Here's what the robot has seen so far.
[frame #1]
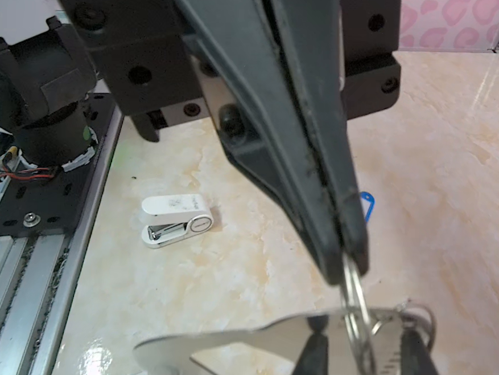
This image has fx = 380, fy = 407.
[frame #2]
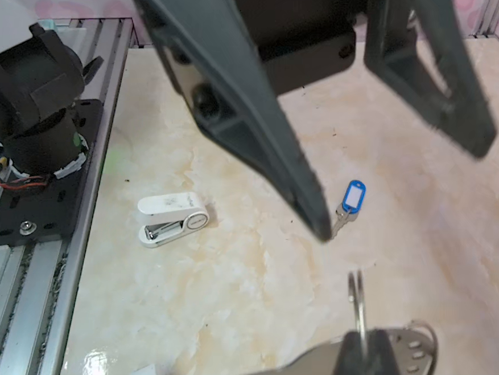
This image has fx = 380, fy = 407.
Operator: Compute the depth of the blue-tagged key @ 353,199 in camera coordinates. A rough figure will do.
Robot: ~0.45 m.
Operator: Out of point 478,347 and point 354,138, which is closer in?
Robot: Point 478,347.
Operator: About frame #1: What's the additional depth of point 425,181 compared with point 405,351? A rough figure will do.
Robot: ~0.38 m.
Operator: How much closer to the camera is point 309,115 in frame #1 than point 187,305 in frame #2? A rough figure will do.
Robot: 0.32 m.
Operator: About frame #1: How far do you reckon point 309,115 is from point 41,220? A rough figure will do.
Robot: ~0.42 m.
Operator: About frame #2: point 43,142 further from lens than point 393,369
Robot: Yep.
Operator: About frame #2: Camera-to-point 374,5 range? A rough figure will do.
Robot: ~0.13 m.
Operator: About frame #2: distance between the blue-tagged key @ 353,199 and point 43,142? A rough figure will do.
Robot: ~0.33 m.
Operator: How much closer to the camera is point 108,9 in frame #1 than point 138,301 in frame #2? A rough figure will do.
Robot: 0.30 m.
